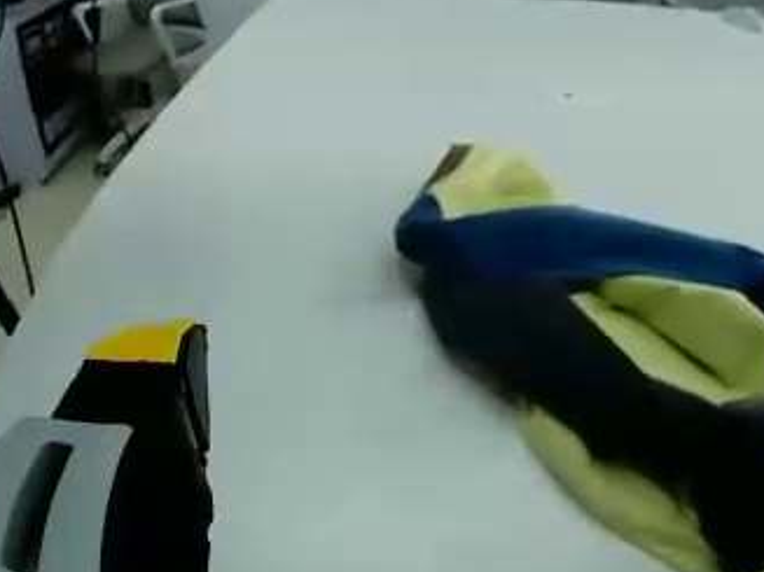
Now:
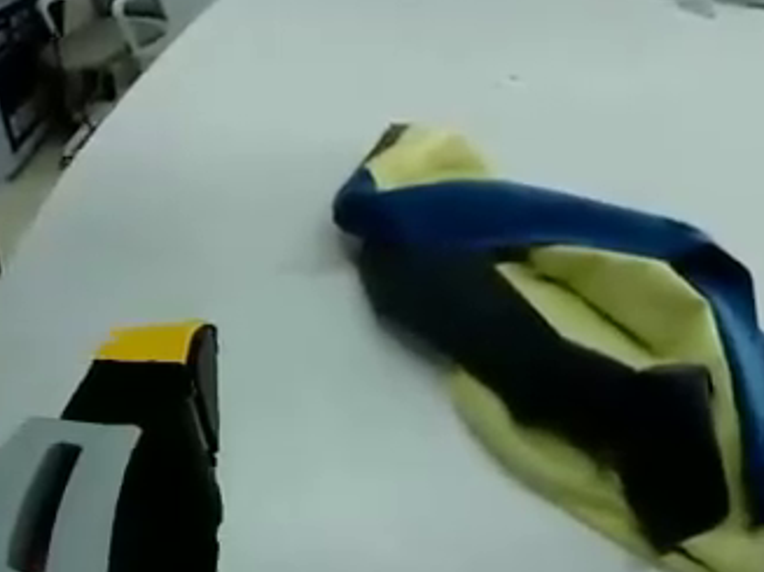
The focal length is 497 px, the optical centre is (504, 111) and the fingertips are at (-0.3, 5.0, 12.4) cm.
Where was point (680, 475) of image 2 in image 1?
[754, 509]
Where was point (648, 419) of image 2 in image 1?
[724, 453]
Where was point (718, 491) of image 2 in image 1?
out of view
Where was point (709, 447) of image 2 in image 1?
out of view
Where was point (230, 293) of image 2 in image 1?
[277, 318]
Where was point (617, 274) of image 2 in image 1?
[692, 305]
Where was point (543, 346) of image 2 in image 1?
[622, 381]
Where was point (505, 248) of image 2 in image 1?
[578, 279]
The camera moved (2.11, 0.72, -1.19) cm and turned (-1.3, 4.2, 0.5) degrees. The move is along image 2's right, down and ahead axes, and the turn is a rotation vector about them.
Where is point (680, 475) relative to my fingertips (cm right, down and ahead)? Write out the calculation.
Same point in image 1: (754, 509)
Lens distortion: too large to triangulate
Depth ≈ 15.5 cm
Right of the camera ≈ 7.3 cm
Down from the camera ≈ 15.0 cm
Offset = (right, down, depth) - fingertips = (7.3, 15.0, 15.5) - (-0.3, 5.0, 12.4) = (7.6, 10.0, 3.1) cm
Between the fingers? no
